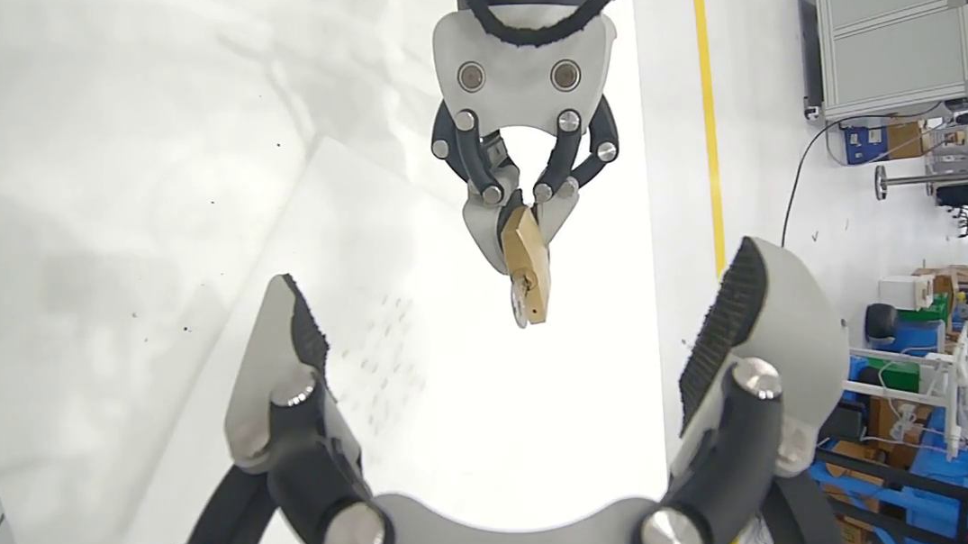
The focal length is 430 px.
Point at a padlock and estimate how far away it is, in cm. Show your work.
Position in the image: (533, 267)
Opposite edges: (517, 207), (539, 322)
Size in pixels = √((539 − 517)² + (322 − 207)²) = 117 px
True size ≈ 5.2 cm
Distance from the camera = focal length × true size ÷ size in pixels = 430 × 5.2 ÷ 117 = 19.1 cm
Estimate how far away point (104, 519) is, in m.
0.239
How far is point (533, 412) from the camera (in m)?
0.430
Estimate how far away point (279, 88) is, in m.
0.299
